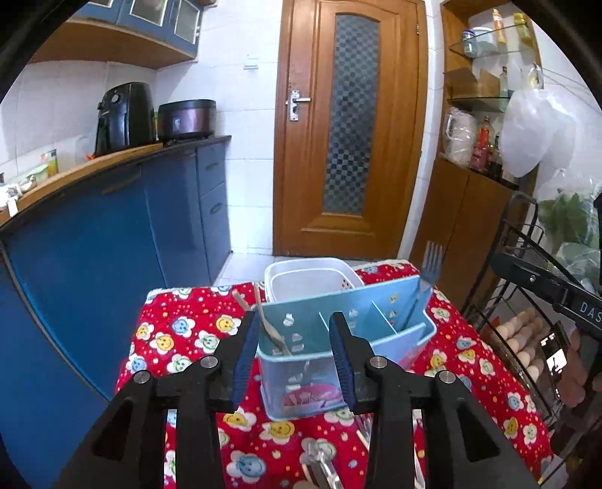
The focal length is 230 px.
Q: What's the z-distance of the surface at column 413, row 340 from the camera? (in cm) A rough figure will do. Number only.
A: 19
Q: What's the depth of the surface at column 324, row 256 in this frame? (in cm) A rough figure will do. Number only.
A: 155
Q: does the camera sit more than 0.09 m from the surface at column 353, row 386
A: nope
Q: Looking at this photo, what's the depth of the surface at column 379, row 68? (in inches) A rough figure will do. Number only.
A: 36
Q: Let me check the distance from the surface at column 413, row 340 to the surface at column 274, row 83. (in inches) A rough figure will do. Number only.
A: 53
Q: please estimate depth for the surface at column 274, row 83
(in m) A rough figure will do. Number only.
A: 1.01
